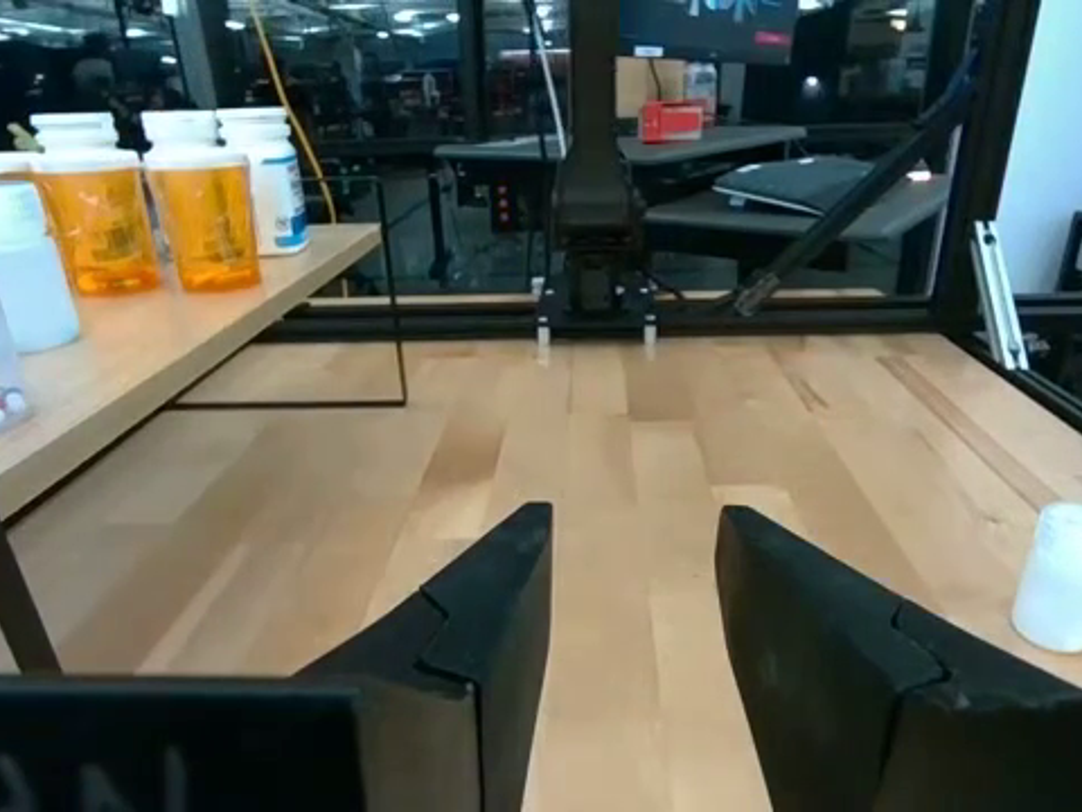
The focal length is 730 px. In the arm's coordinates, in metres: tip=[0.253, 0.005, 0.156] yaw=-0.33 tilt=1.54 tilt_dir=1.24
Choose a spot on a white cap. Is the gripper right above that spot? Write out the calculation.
White cap: at (3, 210)
Going straight down, the gripper lands: below the picture
Offset right in the picture ≈ -0.219 m
Offset up in the picture ≈ 0.181 m
Picture right, in the arm's axes = (cos(yaw), sin(yaw)) = (cos(-0.33), sin(-0.33)) = (0.946, -0.324)
Picture up, in the arm's axes = (-sin(yaw), cos(yaw)) = (0.324, 0.946)
Move = offset right × picture right + offset up × picture up = -0.219 × (0.946, -0.324) + 0.181 × (0.324, 0.946) = (-0.149, 0.242) m
Target = tip + move = (0.253, 0.005) + (-0.149, 0.242) = (0.104, 0.247) m
Length of the move = √((-0.149)² + 0.242²) = 0.284 m
Lined up (within 0.02 m)? 0.284 ≥ 0.02, so no
